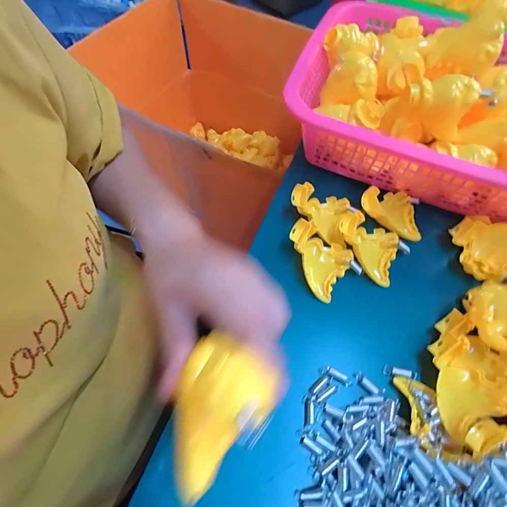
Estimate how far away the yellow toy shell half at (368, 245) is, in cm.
32.3
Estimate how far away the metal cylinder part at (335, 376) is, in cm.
27.9
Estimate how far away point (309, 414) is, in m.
0.263
